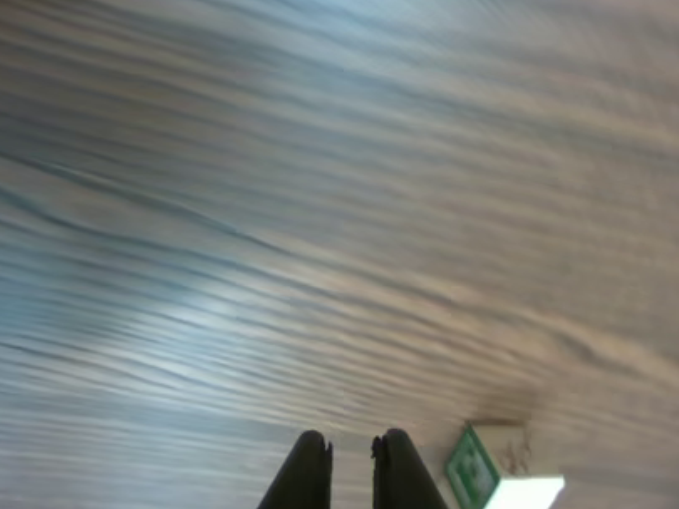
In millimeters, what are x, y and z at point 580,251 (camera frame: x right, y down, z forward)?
(85, -1, 189)

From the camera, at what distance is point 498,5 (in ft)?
0.458

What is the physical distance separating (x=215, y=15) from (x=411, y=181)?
68 millimetres

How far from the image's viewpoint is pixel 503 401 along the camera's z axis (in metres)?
0.220

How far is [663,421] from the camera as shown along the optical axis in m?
0.259

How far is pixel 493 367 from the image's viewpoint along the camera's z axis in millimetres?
209

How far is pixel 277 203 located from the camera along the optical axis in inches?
5.97

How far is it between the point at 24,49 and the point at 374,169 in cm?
8.8

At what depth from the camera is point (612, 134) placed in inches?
6.61

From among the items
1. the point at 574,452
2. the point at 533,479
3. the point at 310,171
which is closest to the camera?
the point at 310,171

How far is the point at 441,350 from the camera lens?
0.197m

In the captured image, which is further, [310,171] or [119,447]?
[119,447]

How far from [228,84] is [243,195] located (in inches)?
1.15

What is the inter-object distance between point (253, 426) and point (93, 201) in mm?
97

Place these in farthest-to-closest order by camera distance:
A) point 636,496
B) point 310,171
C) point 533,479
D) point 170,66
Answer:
point 636,496
point 533,479
point 310,171
point 170,66

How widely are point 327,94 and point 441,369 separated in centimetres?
11.2

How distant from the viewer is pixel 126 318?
6.22 inches

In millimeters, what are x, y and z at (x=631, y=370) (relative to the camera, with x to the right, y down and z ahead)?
(127, 51, 232)

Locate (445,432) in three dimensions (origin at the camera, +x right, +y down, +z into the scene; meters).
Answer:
(0.043, 0.073, 0.221)

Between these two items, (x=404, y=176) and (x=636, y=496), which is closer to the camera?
(x=404, y=176)

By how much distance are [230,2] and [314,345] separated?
0.345ft

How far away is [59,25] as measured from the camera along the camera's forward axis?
11.8 cm
